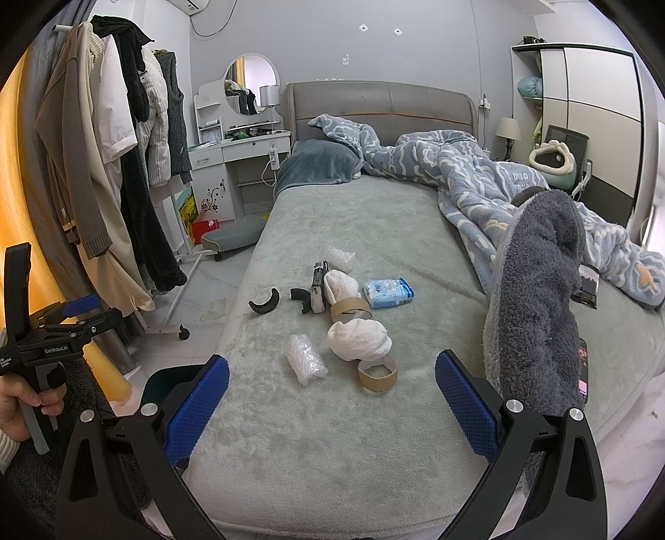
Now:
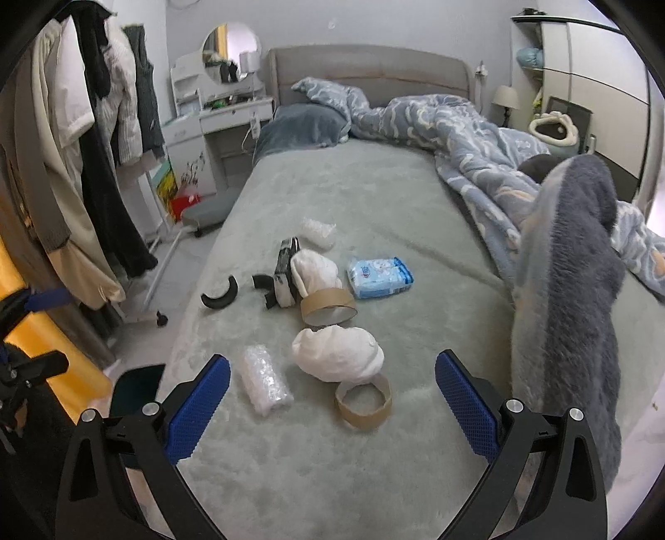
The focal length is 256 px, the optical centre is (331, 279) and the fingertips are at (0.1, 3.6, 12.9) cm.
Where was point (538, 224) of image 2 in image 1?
[501, 249]
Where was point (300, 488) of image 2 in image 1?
[331, 436]
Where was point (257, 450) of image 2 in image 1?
[298, 410]
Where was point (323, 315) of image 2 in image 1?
[348, 316]
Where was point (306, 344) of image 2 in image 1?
[339, 330]
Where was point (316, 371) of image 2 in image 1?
[345, 350]
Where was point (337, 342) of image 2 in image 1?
[360, 328]
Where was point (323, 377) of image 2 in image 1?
[349, 356]
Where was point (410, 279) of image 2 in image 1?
[411, 294]
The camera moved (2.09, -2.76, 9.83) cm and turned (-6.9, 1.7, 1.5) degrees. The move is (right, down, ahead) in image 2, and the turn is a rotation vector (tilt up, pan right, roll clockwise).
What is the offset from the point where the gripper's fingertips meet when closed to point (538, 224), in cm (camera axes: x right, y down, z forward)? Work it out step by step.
In image 1: (501, 249)
Lens distortion: too large to triangulate
Depth: about 17.3 cm
Right of the camera: about 18.9 cm
Down from the camera: about -5.0 cm
From the fingertips = (right, down, depth) - fingertips = (18.9, -5.0, 17.3) - (0.1, 3.6, 12.9) = (18.8, -8.6, 4.4) cm
If I closed now, would that point be between the fingertips? no
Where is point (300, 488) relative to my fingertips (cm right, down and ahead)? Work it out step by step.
In image 1: (331, 436)
Lens distortion: too large to triangulate
Depth: about 14.6 cm
Right of the camera: about -2.4 cm
Down from the camera: about 16.0 cm
From the fingertips = (right, down, depth) - fingertips = (-2.4, 16.0, 14.6) - (0.1, 3.6, 12.9) = (-2.5, 12.4, 1.7) cm
If I closed now, would that point be between the fingertips? no
